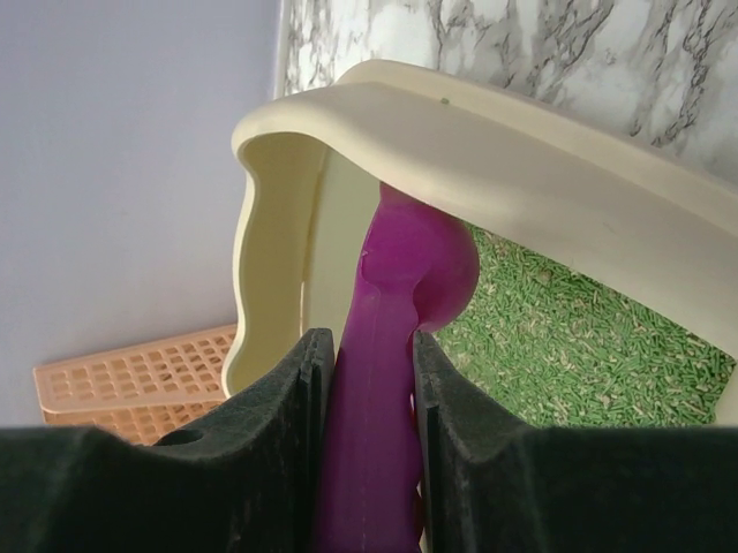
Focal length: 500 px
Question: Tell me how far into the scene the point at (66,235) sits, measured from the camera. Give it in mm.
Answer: 548 millimeters.

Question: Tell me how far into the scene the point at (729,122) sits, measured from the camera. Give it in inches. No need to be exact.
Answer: 9 inches.

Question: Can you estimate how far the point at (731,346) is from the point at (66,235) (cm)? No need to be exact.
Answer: 60 centimeters.

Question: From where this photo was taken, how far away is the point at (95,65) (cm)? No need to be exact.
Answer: 49 centimeters.

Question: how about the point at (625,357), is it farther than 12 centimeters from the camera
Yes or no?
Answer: Yes.

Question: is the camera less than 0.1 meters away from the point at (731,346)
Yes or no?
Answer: No.

